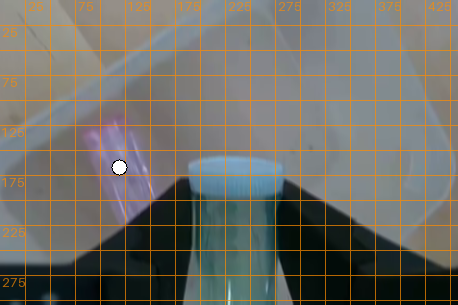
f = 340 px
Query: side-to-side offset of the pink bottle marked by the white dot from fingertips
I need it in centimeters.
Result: Left: 5.4 cm.
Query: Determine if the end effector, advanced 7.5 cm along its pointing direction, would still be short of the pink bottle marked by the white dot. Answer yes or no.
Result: No.
